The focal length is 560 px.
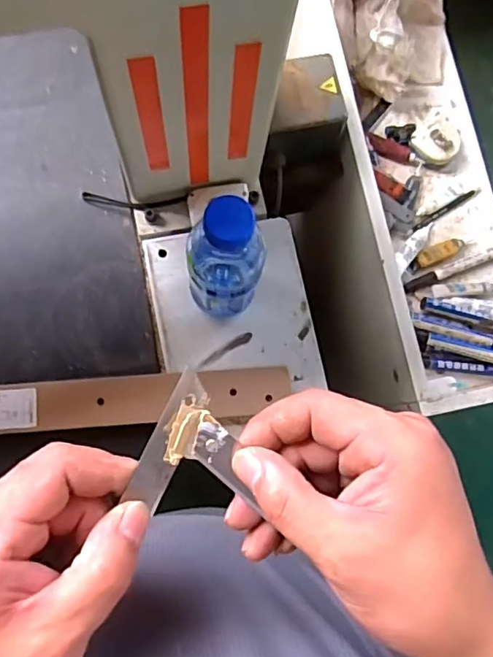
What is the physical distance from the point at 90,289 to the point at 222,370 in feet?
0.566

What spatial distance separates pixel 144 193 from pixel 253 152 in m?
0.127

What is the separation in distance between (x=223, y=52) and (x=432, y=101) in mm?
528

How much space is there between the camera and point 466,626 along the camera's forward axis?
0.220m

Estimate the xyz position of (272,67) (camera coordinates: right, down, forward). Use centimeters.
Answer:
(2.1, -21.0, 45.0)

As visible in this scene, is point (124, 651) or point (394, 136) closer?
point (124, 651)

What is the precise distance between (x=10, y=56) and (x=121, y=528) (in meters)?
0.643

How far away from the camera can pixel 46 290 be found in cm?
61.6

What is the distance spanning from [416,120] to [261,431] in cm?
71.4

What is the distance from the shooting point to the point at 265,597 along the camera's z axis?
29.8 centimetres

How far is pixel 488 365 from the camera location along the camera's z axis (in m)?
0.753

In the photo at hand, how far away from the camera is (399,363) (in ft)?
2.217

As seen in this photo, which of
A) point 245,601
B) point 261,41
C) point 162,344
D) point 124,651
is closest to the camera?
point 124,651

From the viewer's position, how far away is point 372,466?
22.7 centimetres

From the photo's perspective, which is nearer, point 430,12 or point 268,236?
point 268,236

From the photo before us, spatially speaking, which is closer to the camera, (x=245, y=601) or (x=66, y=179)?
(x=245, y=601)

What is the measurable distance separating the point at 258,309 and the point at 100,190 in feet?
0.752

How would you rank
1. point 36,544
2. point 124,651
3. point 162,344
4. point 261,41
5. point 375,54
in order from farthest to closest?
point 375,54 → point 162,344 → point 261,41 → point 124,651 → point 36,544

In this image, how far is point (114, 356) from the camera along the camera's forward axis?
61.2 centimetres

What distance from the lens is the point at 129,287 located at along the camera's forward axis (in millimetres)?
630

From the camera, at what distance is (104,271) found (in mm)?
630

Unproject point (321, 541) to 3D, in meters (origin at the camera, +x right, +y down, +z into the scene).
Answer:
(0.030, 0.084, 0.223)

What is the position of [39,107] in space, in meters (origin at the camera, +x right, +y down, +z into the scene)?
(-0.243, -0.260, 0.659)
